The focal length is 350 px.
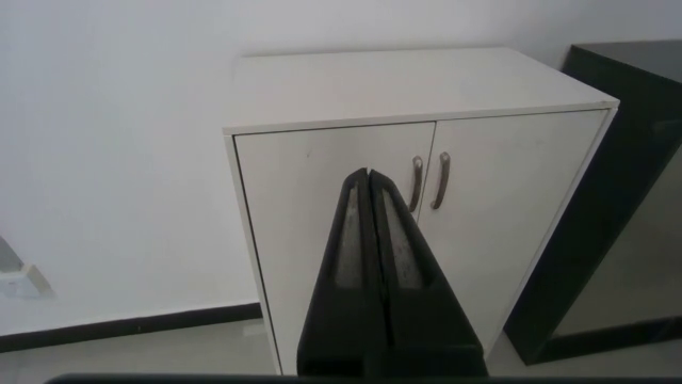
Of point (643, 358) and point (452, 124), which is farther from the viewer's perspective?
point (643, 358)

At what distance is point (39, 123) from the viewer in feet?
1.896

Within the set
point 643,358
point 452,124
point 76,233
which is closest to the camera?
point 452,124

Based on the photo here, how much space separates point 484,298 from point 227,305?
63.9 cm

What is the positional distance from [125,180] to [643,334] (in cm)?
129.7

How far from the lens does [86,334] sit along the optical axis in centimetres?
88.4

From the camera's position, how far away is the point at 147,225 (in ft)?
2.394

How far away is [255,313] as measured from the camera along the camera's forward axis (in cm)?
94.2

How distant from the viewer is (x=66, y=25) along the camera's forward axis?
506mm

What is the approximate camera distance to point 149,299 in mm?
862

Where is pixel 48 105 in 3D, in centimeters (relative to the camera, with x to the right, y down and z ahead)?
(-47.1, -14.8, 56.3)

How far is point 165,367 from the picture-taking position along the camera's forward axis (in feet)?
2.814

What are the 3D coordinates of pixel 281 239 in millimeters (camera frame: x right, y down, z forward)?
(-74, 55, 448)

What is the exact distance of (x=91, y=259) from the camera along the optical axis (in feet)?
2.491

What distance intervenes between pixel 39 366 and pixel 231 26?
0.948m

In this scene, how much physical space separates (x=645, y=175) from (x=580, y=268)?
21.8 cm

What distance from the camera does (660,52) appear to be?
61.0cm

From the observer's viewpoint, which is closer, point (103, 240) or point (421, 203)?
point (421, 203)

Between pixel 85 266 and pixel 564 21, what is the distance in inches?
42.42

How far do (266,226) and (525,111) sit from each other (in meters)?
0.338

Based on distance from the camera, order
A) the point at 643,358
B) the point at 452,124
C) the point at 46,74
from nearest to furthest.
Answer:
the point at 452,124 → the point at 46,74 → the point at 643,358

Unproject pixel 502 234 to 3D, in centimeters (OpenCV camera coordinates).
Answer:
(25.2, 5.8, 54.0)

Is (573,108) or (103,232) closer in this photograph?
(573,108)
